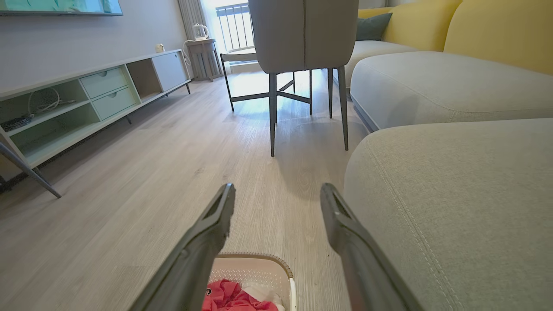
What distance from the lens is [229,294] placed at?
486mm

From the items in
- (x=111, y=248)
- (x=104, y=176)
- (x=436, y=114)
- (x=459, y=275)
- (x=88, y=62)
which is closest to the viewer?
(x=459, y=275)

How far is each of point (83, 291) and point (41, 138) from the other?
4.557 feet

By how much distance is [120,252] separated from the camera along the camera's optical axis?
723mm

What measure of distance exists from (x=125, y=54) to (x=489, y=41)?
280.0cm

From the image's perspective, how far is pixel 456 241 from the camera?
23.7 centimetres

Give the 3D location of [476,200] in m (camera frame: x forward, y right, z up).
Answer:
(0.258, 0.250, -0.058)

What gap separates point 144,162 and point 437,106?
144.1 cm

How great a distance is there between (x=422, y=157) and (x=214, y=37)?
123.29 inches

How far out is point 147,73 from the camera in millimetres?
2044

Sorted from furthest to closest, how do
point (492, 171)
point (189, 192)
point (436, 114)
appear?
point (189, 192), point (436, 114), point (492, 171)

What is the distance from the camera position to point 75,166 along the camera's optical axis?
1.37m

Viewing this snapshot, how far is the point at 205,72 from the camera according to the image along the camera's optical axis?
9.808ft

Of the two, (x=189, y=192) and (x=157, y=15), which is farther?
(x=157, y=15)

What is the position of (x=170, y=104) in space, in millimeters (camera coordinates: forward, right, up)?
(2388, -1186, 548)

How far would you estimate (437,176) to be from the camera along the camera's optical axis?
31.0cm

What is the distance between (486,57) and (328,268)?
1451 mm

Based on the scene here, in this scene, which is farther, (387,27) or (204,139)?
(387,27)

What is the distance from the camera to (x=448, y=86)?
2.180 feet

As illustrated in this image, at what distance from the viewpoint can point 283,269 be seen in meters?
0.44

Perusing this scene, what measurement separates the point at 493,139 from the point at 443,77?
513 millimetres

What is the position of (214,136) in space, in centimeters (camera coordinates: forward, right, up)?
(146.7, -42.0, 11.6)

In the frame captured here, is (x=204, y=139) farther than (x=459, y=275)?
Yes
